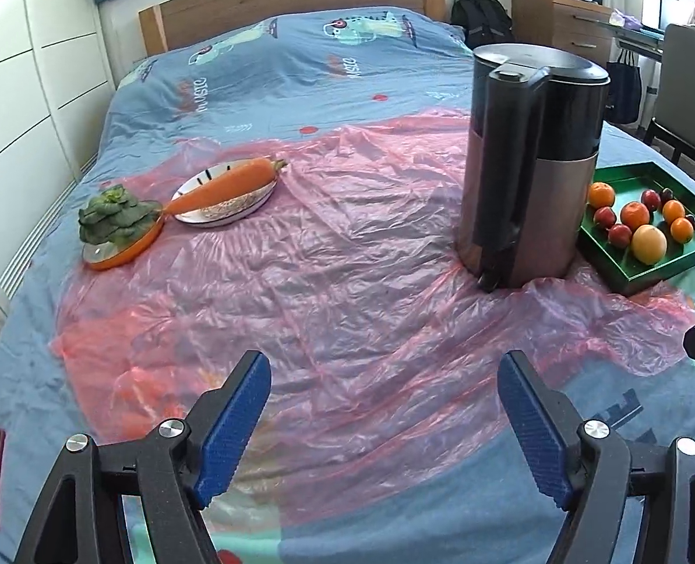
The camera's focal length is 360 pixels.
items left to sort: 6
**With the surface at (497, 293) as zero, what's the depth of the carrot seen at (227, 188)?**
7.1 in

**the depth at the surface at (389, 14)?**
46.0 in

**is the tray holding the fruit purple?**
no, the tray with the fruit is green.

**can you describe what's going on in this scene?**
two gripper fingers with blue pads reach over a bed with a blue patterned cover and a thin pink plastic sheet spread on it. on top are a carrot on a plate, a leafy green item on an orange dish, a tall dark kettle-like container and a green tray of small fruits. white cabinets, a desk and a chair are around the bed.

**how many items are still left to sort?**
6 items

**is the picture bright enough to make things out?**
yes, it's well lit

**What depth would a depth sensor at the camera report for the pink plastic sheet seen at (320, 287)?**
15.1 in

